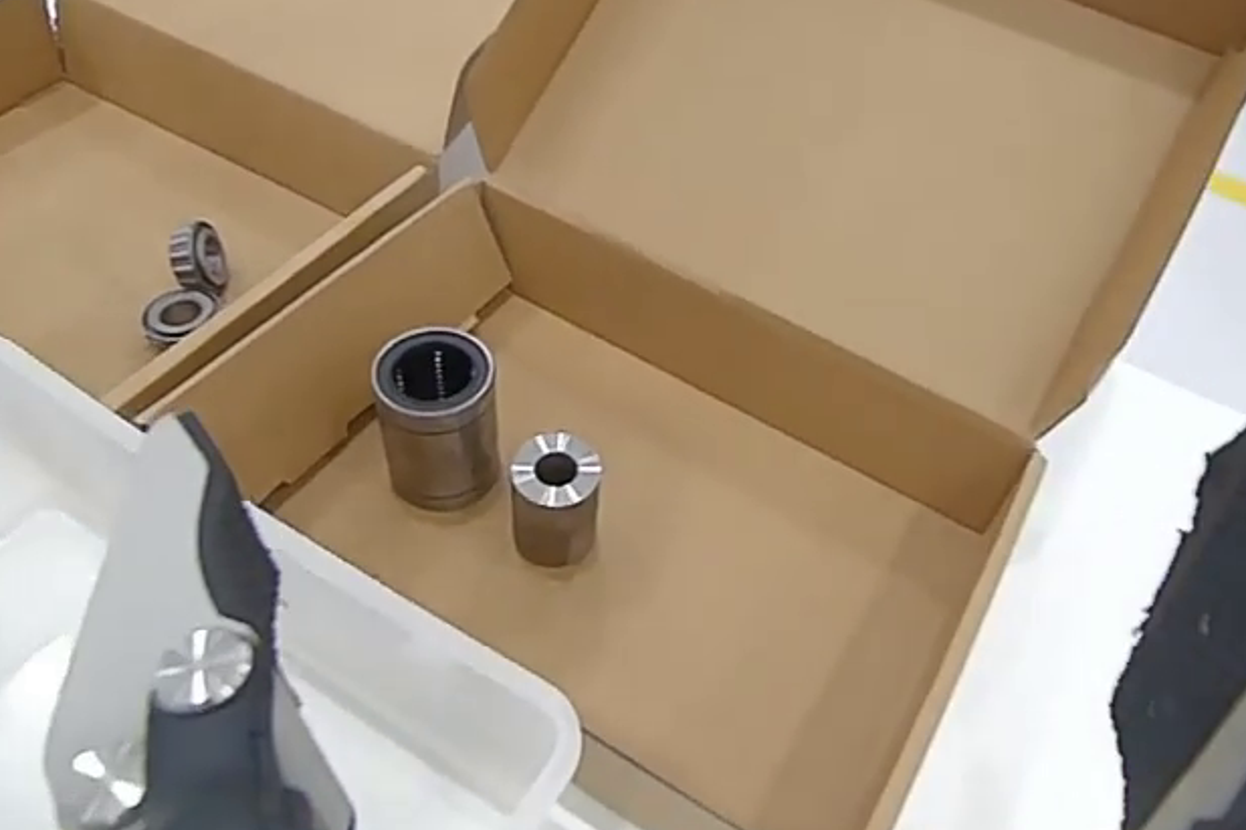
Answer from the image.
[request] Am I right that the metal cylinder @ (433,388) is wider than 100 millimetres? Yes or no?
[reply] No
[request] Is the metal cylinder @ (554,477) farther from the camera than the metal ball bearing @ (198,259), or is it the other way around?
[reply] The metal ball bearing
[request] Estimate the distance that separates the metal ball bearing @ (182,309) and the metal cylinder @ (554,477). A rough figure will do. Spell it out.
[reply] Two hundred thirty-two millimetres
